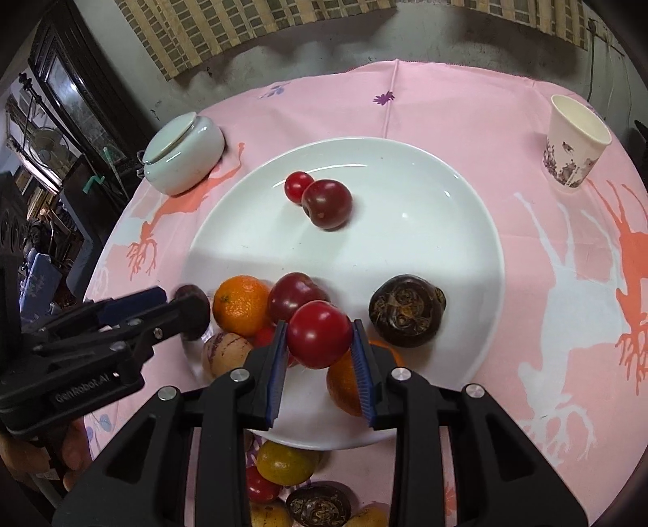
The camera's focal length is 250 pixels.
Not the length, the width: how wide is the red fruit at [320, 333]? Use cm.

2.9 cm.

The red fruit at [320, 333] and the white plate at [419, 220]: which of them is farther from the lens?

The white plate.

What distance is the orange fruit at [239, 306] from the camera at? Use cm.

15.9 cm.

